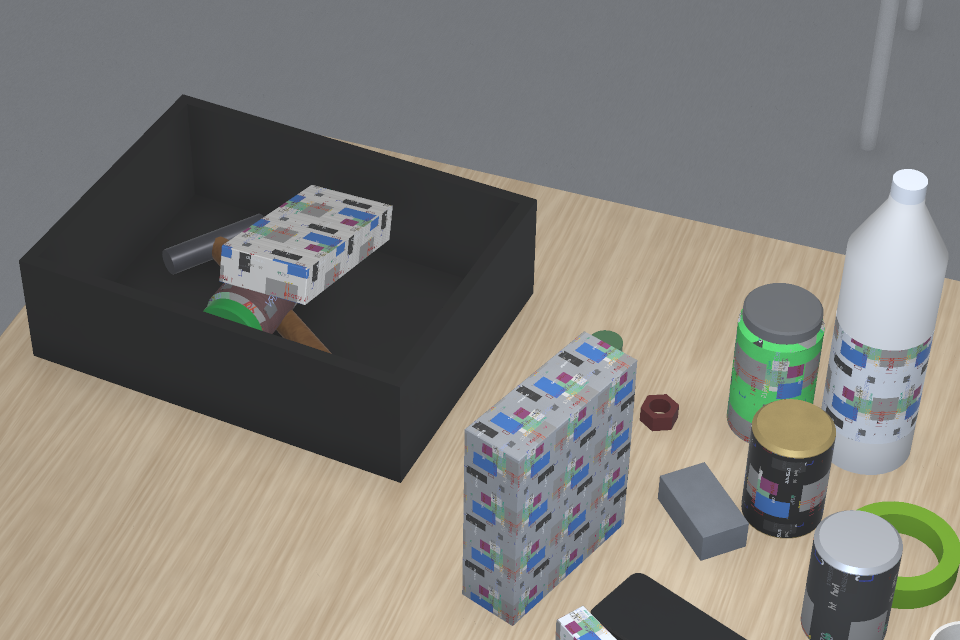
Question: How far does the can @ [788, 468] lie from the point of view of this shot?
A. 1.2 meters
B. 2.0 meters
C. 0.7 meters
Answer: B. 2.0 meters

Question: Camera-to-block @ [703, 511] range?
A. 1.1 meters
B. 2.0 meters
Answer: B. 2.0 meters

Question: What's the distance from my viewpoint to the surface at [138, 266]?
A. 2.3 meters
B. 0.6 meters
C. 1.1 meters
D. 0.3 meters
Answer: A. 2.3 meters

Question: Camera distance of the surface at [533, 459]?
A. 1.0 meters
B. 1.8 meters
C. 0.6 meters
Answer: B. 1.8 meters

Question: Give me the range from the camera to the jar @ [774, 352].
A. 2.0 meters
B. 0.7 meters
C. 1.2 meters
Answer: A. 2.0 meters

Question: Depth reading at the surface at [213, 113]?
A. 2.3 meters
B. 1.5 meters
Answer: A. 2.3 meters

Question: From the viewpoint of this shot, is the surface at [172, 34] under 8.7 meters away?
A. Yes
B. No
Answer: A. Yes

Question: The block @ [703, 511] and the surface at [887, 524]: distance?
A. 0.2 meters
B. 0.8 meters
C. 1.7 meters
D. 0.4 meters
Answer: A. 0.2 meters

